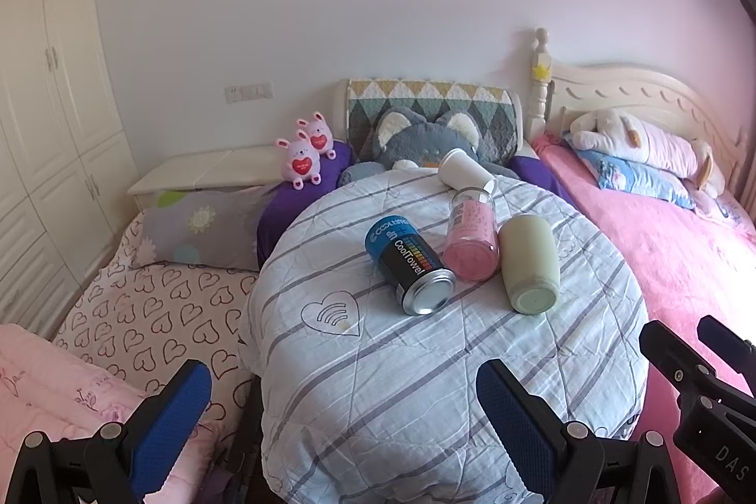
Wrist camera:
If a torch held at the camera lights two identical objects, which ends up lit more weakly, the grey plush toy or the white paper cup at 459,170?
the grey plush toy

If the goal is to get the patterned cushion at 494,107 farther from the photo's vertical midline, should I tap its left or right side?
left

